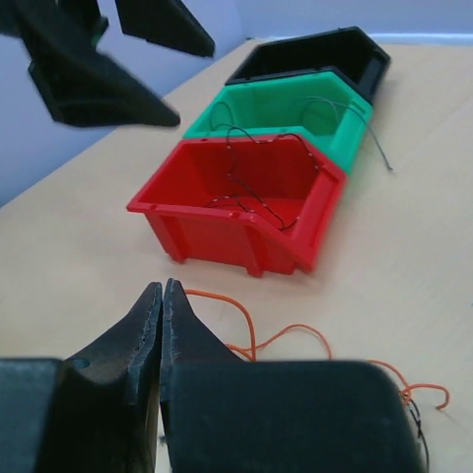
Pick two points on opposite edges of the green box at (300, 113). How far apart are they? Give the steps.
Physical size ≈ 18.2 cm
Endpoints: (217, 96), (366, 127)
Size in pixels = sqrt((366 - 217)^2 + (127 - 96)^2) = 152 px
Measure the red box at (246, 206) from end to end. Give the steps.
Physical size ≈ 18.0 cm
Endpoints: (138, 212), (336, 202)
Size in pixels = sqrt((336 - 138)^2 + (212 - 202)^2) = 198 px
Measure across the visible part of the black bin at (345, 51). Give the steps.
Physical size ≈ 18.2 cm
Endpoints: (254, 50), (388, 68)
Size in pixels = sqrt((388 - 254)^2 + (68 - 50)^2) = 135 px
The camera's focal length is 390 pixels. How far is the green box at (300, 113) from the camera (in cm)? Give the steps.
Distance from the camera = focal length * physical size / size in pixels = 390 * 18.2 / 152 = 46.7 cm
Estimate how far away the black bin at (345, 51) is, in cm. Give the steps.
Distance from the camera = focal length * physical size / size in pixels = 390 * 18.2 / 135 = 52.6 cm
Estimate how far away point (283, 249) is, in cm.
31.4
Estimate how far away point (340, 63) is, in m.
0.525
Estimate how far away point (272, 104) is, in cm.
48.6
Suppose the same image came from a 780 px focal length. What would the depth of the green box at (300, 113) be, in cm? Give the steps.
Distance from the camera = focal length * physical size / size in pixels = 780 * 18.2 / 152 = 93.4 cm
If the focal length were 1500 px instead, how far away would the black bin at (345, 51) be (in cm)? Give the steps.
Distance from the camera = focal length * physical size / size in pixels = 1500 * 18.2 / 135 = 202.2 cm
